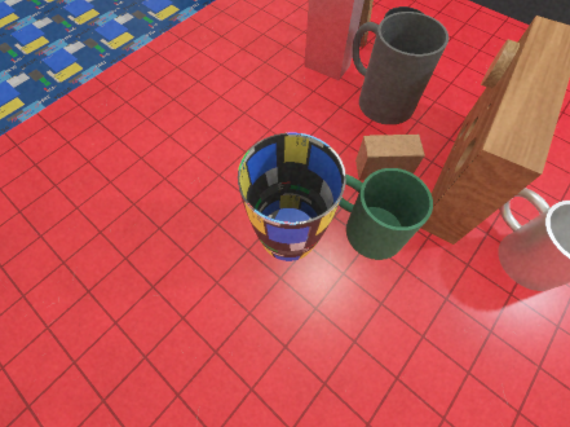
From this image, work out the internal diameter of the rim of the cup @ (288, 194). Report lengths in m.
0.084
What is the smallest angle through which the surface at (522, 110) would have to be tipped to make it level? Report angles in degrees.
0
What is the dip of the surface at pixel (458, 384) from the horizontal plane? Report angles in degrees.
0
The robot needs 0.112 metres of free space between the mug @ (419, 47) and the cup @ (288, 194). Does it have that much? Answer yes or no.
Yes
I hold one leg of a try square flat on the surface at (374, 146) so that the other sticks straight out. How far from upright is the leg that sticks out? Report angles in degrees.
1
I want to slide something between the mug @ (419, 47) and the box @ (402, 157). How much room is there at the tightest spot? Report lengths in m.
0.057
